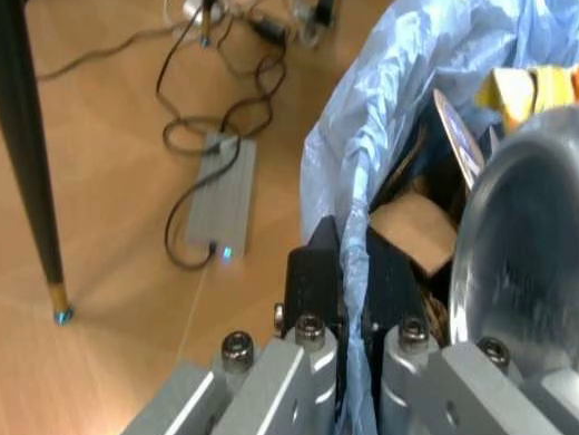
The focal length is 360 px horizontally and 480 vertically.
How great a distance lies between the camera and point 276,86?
118.2 cm

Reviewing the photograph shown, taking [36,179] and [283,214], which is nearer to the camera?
[36,179]

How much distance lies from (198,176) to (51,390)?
44.6 centimetres

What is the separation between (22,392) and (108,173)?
0.40m

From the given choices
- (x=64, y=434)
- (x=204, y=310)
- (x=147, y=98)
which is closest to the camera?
(x=64, y=434)

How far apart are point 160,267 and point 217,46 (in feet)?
2.06

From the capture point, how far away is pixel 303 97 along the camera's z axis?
3.879ft

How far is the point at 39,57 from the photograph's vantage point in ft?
3.42

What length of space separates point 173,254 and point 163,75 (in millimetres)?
467

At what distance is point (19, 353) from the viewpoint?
2.278ft

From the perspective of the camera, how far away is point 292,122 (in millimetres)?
1121

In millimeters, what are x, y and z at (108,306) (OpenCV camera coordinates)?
(-373, 138, 764)

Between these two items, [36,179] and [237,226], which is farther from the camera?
[237,226]

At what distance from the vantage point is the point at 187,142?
39.15 inches

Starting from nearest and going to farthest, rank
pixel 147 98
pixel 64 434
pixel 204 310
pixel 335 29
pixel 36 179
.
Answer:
pixel 36 179 → pixel 64 434 → pixel 204 310 → pixel 147 98 → pixel 335 29

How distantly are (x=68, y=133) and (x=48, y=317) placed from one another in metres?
0.38

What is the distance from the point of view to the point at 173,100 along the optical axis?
105.9cm

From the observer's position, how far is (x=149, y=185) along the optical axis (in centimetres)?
91.4

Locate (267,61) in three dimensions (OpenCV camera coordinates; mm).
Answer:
(-69, -386, 1225)

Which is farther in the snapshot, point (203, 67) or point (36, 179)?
point (203, 67)

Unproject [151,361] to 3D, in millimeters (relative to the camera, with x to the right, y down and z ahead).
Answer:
(-273, 216, 729)

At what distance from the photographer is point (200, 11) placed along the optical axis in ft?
4.04

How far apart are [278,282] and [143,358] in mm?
312
